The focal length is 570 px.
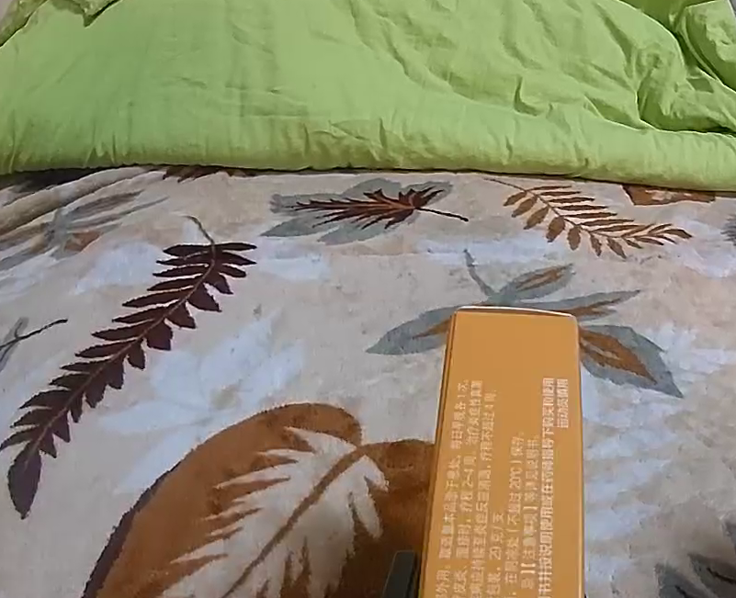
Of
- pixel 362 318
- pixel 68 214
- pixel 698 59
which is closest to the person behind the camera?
pixel 362 318

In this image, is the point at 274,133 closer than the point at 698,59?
Yes

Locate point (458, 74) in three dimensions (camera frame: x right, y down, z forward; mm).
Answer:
(84, -240, 560)

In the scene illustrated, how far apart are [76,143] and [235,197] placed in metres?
0.198

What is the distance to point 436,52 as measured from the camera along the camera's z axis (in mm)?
565

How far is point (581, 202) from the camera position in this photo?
1.573ft

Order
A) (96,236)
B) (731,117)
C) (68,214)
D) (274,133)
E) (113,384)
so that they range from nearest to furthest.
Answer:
1. (113,384)
2. (96,236)
3. (68,214)
4. (274,133)
5. (731,117)

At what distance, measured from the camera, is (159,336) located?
28.4 centimetres

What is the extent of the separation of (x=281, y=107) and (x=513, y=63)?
0.260 m

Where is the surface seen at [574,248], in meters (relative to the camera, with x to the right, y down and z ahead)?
(0.148, -0.040, 0.392)

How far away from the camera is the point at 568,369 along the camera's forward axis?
92 millimetres

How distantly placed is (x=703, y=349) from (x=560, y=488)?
259 mm

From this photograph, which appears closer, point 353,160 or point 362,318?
point 362,318

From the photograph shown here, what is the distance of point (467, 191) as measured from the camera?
480 millimetres

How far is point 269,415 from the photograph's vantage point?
0.758ft

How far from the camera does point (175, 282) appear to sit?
0.328 meters

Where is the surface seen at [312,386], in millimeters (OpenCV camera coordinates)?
(-25, 38, 250)

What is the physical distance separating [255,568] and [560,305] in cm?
23.1

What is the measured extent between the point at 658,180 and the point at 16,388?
575 mm

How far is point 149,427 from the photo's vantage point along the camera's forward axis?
0.222 meters

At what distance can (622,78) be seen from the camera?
0.612 meters

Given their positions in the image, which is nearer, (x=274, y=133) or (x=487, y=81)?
(x=274, y=133)

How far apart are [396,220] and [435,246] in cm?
5.7
